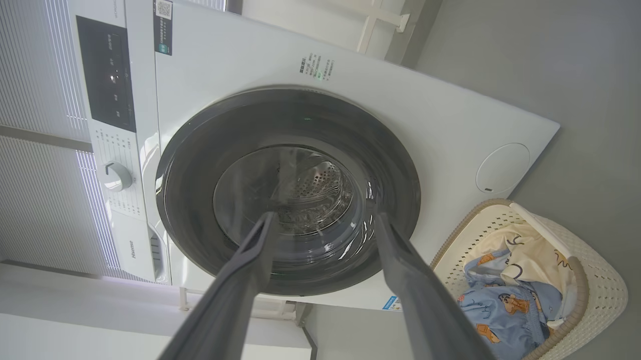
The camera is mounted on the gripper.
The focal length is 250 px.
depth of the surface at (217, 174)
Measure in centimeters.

42.7 centimeters

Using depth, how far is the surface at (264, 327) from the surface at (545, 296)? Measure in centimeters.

177.9 centimeters

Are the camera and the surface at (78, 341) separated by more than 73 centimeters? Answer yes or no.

yes

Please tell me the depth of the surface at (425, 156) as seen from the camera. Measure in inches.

17.4 inches

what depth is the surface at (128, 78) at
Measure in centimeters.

35.2 centimeters

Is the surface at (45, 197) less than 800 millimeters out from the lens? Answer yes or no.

no

